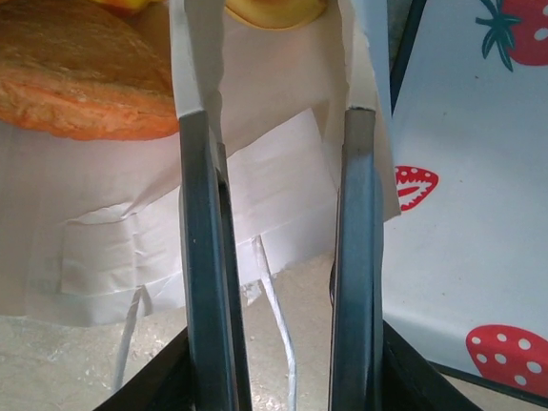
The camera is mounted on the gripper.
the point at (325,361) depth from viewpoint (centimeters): 25.8
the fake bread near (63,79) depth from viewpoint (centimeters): 16.7
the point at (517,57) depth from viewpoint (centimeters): 24.1
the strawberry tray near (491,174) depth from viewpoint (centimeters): 24.3
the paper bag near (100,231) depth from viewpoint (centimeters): 19.0
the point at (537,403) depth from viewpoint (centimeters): 22.7
